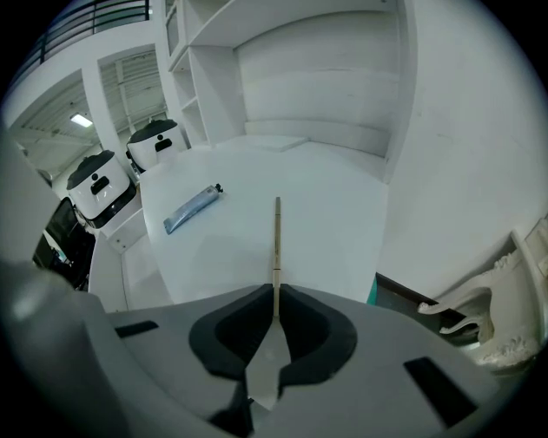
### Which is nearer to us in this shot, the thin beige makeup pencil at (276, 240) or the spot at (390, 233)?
thin beige makeup pencil at (276, 240)

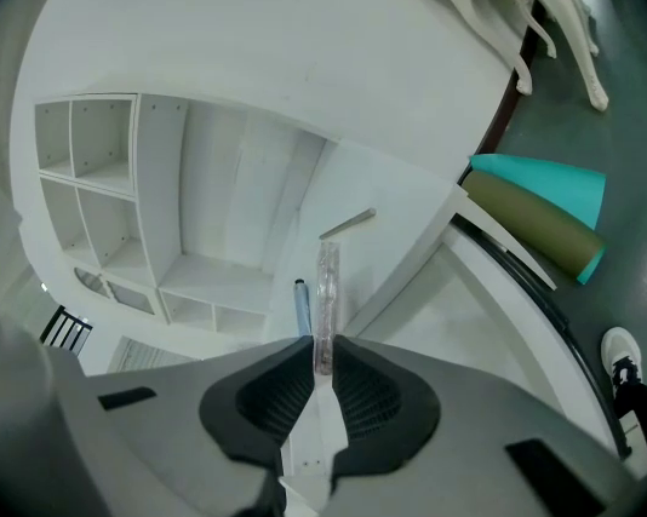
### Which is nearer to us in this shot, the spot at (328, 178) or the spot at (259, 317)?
spot at (328, 178)

